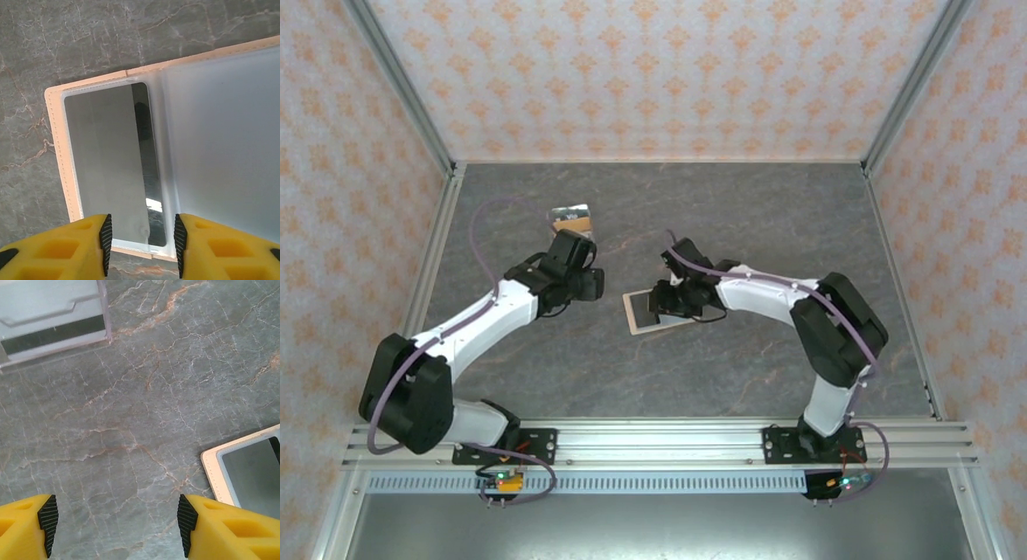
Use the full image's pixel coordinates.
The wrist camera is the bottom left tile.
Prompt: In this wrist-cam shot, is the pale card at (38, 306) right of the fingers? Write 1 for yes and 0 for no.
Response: 0

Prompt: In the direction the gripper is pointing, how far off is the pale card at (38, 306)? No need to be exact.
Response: 12 centimeters

